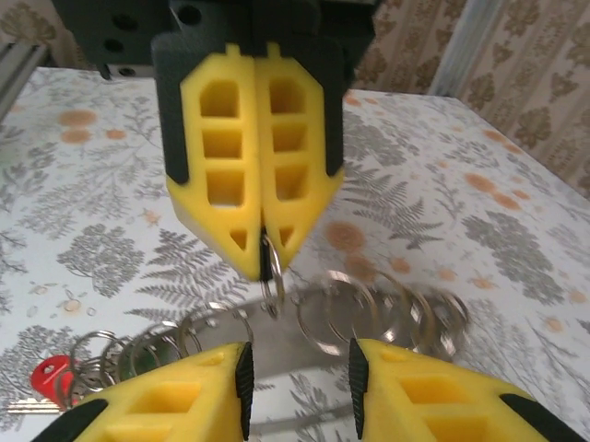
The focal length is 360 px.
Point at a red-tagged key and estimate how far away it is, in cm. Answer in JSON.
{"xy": [43, 377], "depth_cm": 20.0}
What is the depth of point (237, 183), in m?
0.10
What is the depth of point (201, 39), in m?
0.09
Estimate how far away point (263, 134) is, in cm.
9.9
